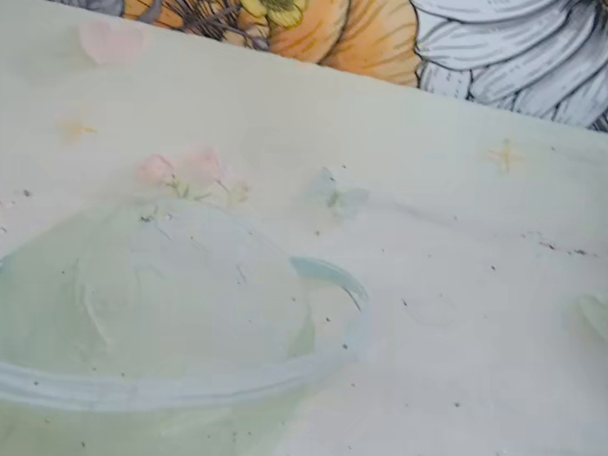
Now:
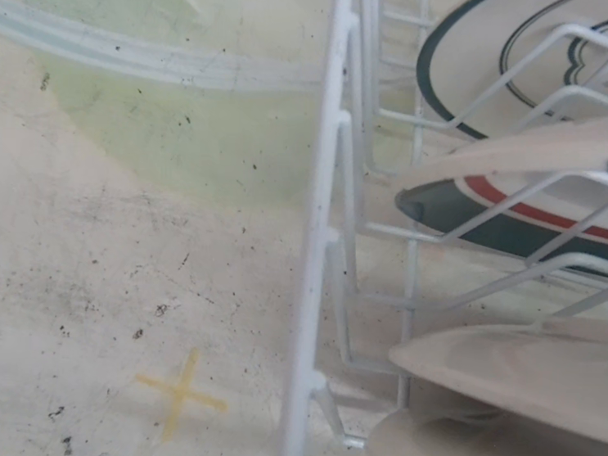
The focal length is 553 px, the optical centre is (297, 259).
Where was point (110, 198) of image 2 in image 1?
out of view
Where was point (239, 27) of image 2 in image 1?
[139, 351]
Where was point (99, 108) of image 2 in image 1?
[11, 441]
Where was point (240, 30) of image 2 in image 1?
[139, 354]
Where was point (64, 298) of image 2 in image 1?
out of view
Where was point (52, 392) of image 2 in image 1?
out of view
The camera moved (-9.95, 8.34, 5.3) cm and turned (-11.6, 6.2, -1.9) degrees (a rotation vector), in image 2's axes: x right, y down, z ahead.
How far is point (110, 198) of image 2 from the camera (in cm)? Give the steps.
Match in image 1: out of view, so can't triangulate
Depth ≈ 21.6 cm
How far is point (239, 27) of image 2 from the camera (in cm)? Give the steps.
Match in image 1: (139, 351)
Lens distortion: small, but non-square pixels can throw off triangulation
Depth ≈ 25.9 cm
